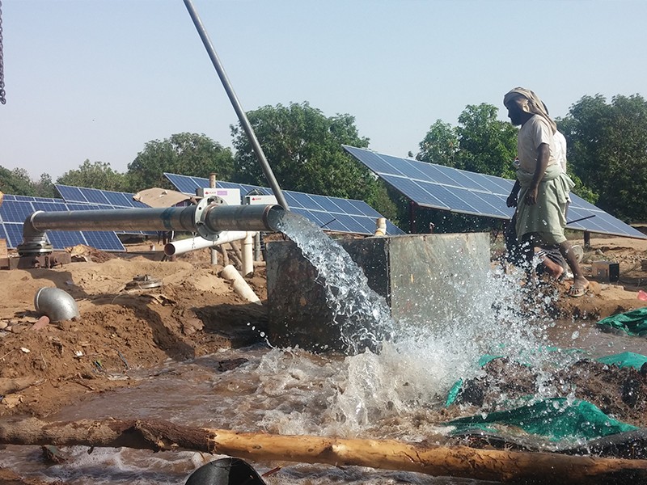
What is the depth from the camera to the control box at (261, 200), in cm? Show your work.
Edges: (246, 199), (276, 199)
True size parallel to the image plane ≈ 37.9 cm
Size in pixels = 276 - 246 = 30 px
Focal length ≈ 640 px
Depth = focal length * true size / size in pixels = 640 * 37.9 / 30 = 808.5 cm
